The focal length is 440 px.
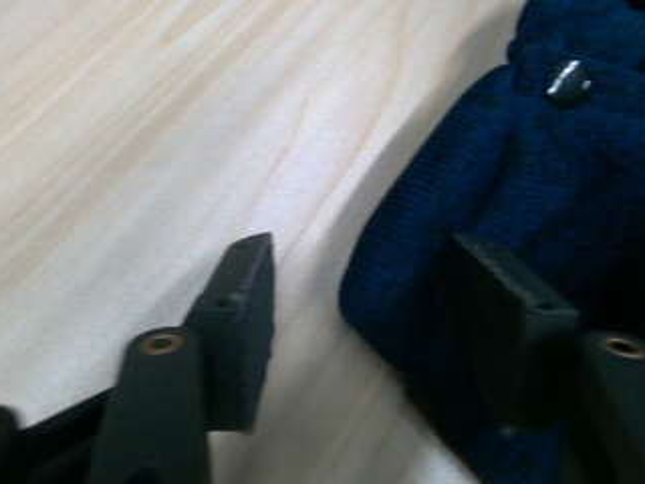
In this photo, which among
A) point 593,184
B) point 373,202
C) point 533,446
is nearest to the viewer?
point 533,446

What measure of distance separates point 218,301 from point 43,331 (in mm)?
58

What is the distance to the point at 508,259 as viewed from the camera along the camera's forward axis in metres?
0.081

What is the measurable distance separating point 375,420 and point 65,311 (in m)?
0.079

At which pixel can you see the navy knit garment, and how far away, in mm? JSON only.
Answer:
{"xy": [601, 190], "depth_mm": 100}

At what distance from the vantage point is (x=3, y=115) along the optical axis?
122mm

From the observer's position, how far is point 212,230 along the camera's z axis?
117 millimetres

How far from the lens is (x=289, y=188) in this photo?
0.406 feet

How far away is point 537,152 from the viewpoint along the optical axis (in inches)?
4.15

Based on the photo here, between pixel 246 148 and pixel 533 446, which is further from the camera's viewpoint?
pixel 246 148

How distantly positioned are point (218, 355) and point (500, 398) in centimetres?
4.6

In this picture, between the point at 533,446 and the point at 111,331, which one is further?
the point at 111,331

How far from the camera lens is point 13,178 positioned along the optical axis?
11.6 cm

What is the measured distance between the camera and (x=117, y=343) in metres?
0.104

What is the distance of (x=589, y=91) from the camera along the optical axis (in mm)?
114

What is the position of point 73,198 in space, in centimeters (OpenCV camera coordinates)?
(-6.6, -1.2, 11.5)

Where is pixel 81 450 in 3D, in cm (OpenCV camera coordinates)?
(-3.4, 2.9, 6.1)

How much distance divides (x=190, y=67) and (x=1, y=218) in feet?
0.222
